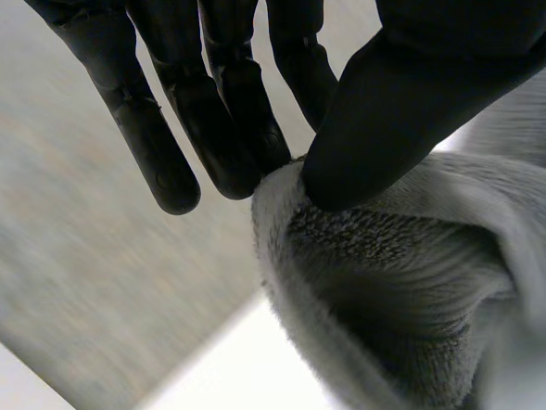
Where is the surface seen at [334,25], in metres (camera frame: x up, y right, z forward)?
(0.374, 0.128, 0.749)

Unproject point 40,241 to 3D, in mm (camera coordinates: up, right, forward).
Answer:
(-63, -400, 630)

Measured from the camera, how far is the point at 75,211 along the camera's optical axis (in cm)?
64.3

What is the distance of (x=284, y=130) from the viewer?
0.732m

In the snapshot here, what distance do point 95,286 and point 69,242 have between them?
89 millimetres

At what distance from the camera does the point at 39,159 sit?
2.053ft

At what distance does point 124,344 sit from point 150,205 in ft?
0.845

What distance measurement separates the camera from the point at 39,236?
63.0 cm

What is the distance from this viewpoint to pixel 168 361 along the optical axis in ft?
2.246

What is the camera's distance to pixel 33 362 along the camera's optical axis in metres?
0.629

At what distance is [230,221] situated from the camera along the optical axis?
0.711 meters

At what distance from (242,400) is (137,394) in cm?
27.3

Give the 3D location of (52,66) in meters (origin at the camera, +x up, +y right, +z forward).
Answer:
(0.237, -0.376, 0.622)

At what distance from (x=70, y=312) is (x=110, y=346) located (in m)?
0.093

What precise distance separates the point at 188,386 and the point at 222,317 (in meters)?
0.137

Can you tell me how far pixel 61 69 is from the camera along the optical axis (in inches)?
24.64

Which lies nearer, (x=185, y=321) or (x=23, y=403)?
(x=23, y=403)

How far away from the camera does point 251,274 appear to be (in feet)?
2.378

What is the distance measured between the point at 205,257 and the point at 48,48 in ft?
1.481
